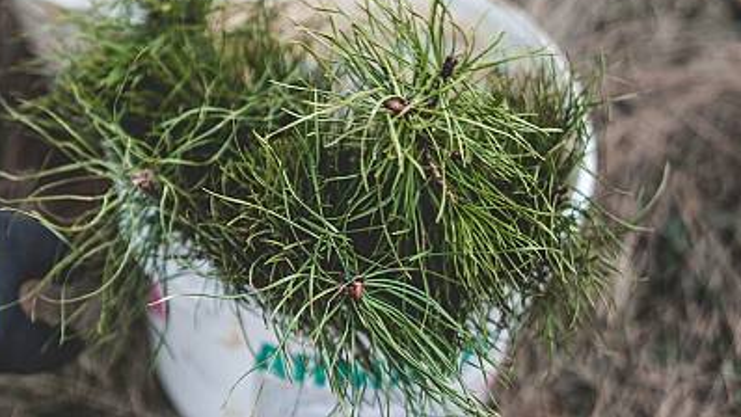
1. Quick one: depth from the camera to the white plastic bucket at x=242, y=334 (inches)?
40.0
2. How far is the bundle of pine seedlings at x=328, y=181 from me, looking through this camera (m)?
0.964
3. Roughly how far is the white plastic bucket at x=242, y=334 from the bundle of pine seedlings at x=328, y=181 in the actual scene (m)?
0.121
